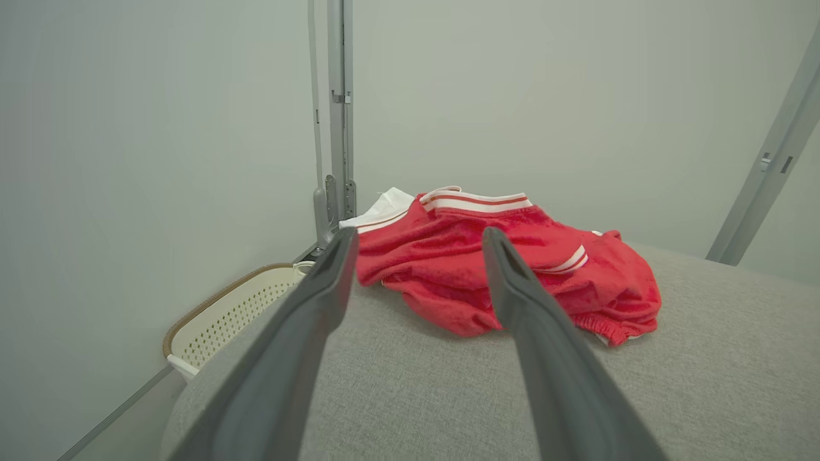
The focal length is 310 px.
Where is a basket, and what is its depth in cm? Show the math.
Position in the image: (212, 324)
Edge pixels: (170, 364), (279, 264)
Size in the image = √((279 − 170)² + (364 − 264)²) = 148 px
True size ≈ 30.3 cm
Depth = focal length × true size ÷ size in the image = 310 × 30.3 ÷ 148 = 63.5 cm
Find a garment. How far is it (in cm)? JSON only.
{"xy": [419, 241], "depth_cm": 29.9}
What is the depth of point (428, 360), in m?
0.27
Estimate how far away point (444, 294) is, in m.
0.29
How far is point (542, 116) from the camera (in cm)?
73.7
